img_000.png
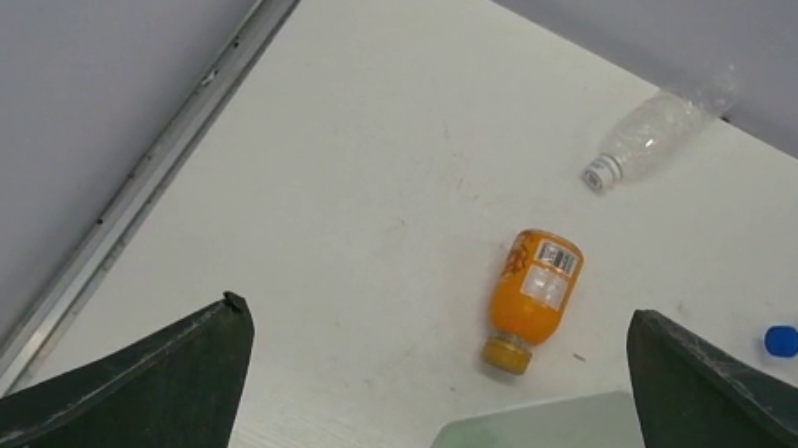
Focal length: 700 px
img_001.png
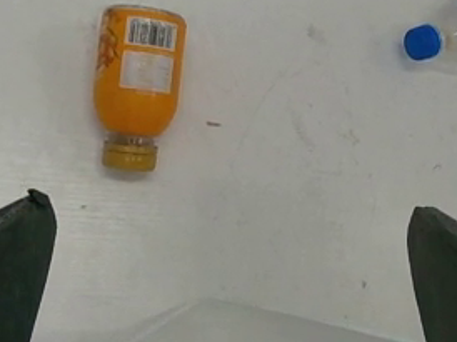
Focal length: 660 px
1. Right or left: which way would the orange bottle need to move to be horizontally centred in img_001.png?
right
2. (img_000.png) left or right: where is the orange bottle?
right
